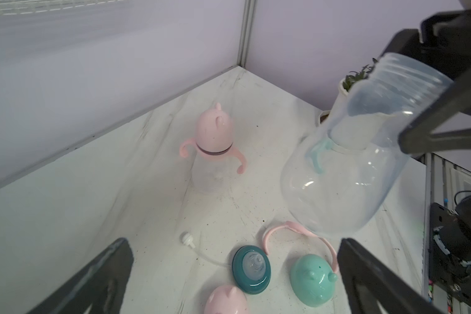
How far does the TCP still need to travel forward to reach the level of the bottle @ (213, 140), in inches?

Close to 9.3 inches.

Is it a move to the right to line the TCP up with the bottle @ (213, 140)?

no

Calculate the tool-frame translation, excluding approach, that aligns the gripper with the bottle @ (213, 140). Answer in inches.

It's 1.6 inches left and 3.1 inches down in the gripper's frame.

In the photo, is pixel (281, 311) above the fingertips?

No.

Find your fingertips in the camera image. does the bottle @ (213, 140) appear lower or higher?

The bottle @ (213, 140) is higher in the camera image.

